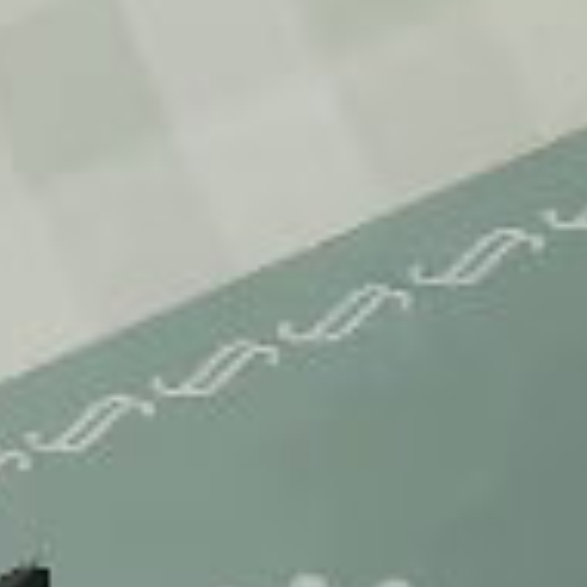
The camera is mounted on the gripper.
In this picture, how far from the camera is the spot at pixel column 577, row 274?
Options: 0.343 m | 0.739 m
0.343 m

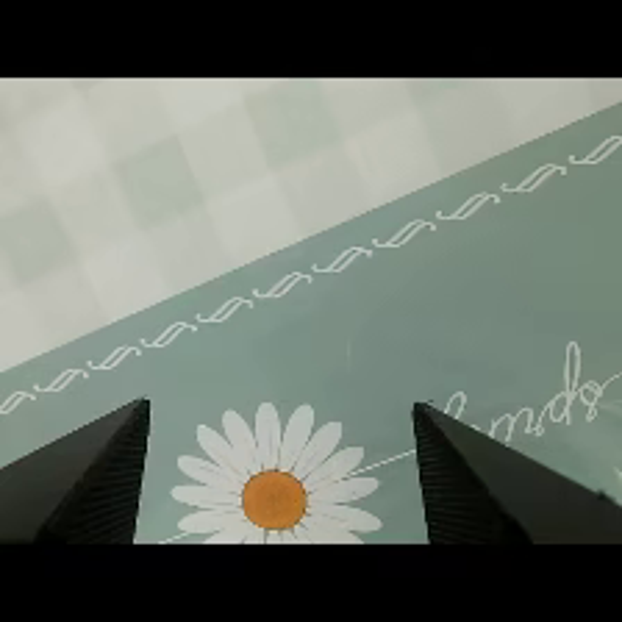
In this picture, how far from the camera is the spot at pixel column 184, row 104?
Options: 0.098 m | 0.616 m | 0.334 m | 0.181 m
0.334 m

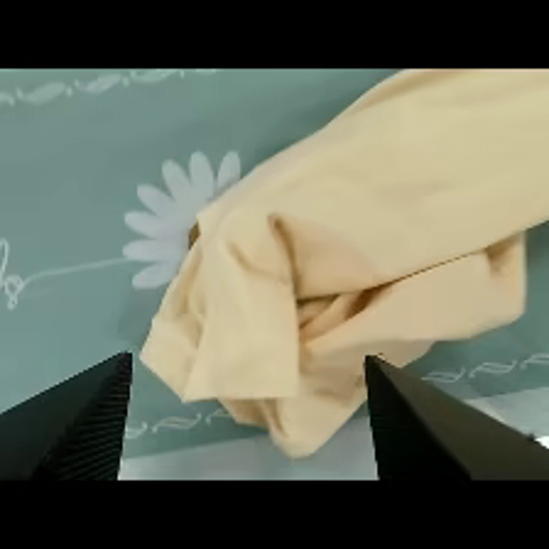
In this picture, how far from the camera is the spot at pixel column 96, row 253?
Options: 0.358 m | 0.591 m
0.358 m

